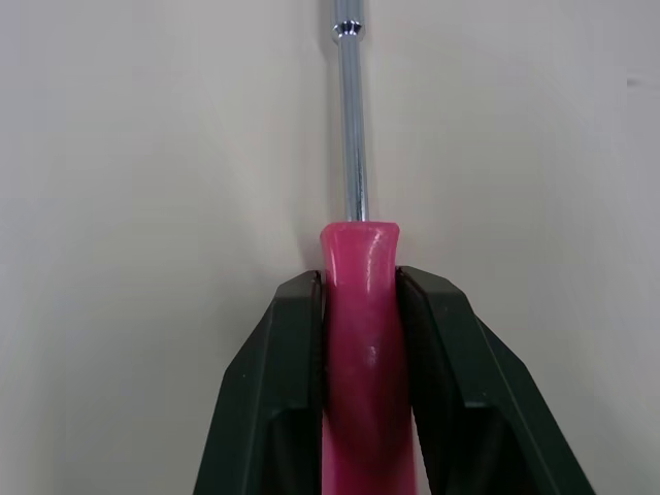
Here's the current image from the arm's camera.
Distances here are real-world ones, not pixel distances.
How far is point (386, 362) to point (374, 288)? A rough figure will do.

15 mm

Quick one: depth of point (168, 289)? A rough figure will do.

105 mm

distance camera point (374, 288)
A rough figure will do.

85 mm

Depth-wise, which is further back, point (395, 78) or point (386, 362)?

point (395, 78)

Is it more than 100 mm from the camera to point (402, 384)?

nope

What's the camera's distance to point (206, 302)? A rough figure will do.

104 mm

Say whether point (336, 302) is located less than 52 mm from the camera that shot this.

nope

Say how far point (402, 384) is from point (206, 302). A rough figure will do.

54 mm

